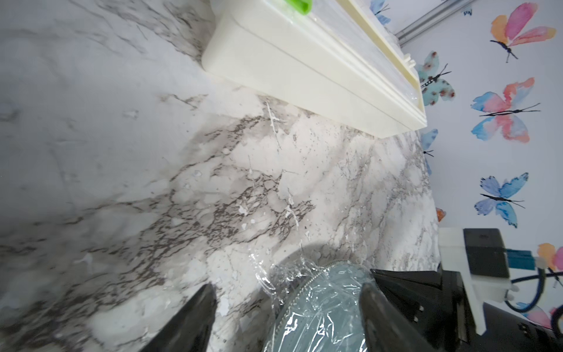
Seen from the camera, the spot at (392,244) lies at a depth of 355 mm.
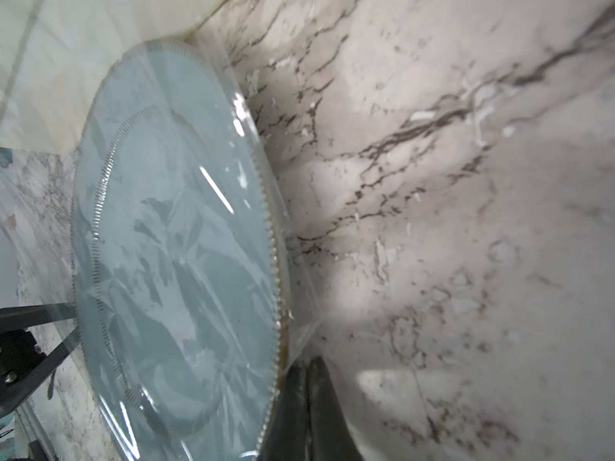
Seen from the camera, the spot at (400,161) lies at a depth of 79 mm.
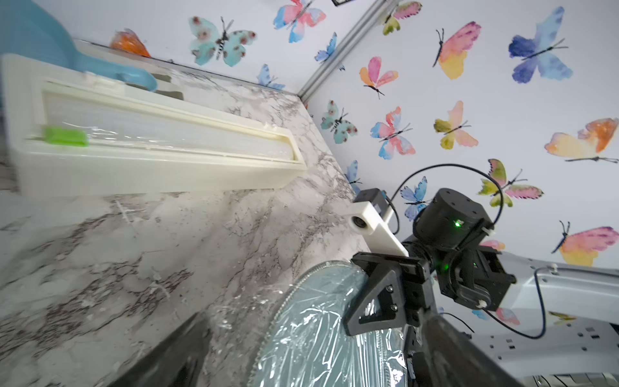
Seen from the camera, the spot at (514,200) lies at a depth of 581 mm.
